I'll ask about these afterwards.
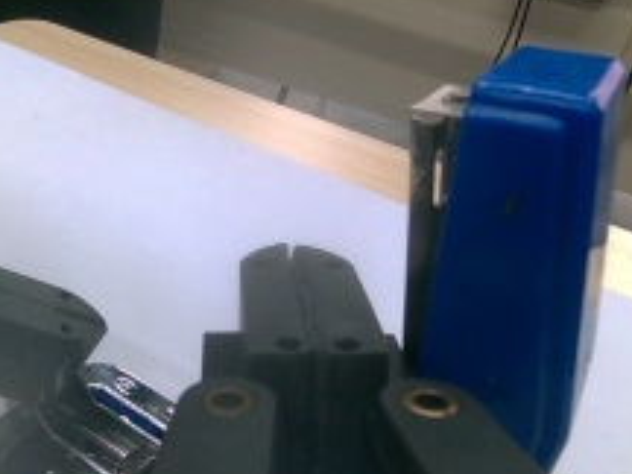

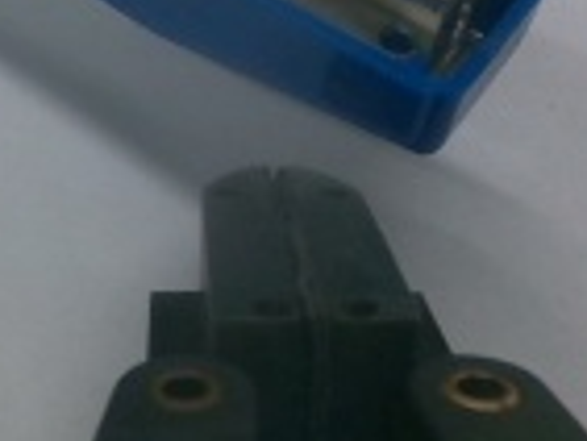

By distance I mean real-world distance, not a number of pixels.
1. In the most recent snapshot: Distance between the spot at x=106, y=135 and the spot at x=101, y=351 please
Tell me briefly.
Around 3.2 cm, point to point.
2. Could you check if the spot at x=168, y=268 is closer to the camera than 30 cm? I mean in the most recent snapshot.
Yes
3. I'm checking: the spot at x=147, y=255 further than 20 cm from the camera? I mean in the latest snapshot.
No
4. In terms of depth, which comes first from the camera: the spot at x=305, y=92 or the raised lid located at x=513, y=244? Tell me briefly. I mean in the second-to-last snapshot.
The raised lid located at x=513, y=244.
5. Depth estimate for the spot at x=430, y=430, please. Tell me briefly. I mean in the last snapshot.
Roughly 6.6 cm from the viewpoint.
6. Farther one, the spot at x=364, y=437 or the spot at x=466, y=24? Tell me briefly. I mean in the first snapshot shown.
I'd go with the spot at x=466, y=24.
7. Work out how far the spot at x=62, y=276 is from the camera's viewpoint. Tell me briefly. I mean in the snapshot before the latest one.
It's about 22.5 cm away.
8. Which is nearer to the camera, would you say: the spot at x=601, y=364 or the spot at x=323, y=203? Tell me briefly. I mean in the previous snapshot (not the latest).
Closer: the spot at x=601, y=364
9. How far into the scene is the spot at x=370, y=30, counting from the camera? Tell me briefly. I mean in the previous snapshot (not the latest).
Looks like 137.3 cm.
